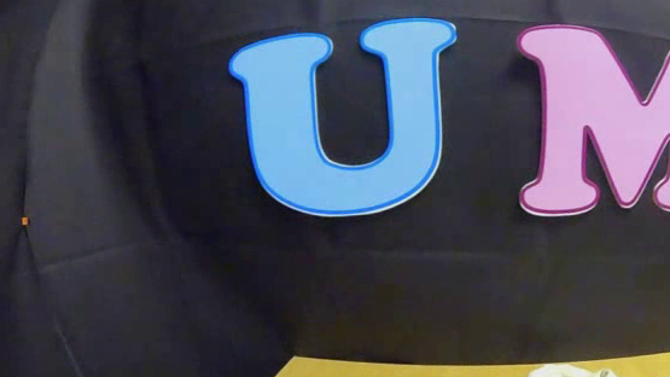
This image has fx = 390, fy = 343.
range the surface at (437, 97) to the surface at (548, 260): 0.31 metres
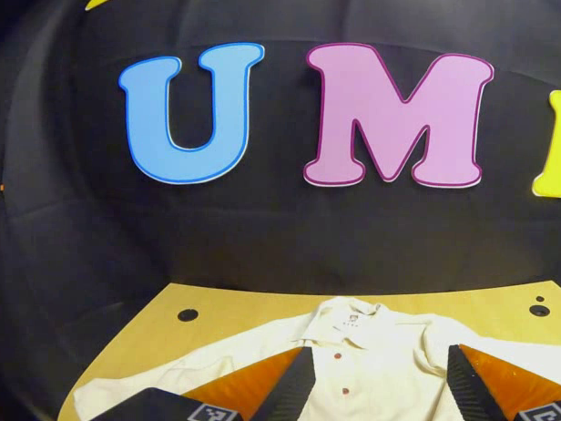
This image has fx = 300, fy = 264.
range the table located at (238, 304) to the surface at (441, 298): 0.50 metres
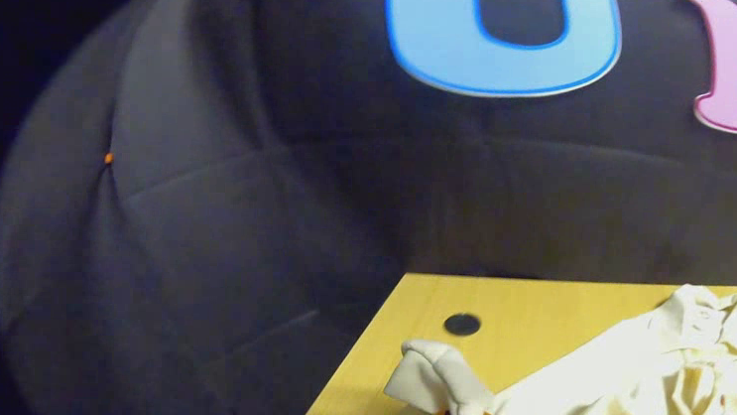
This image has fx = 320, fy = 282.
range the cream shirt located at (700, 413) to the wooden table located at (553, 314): 0.28 metres
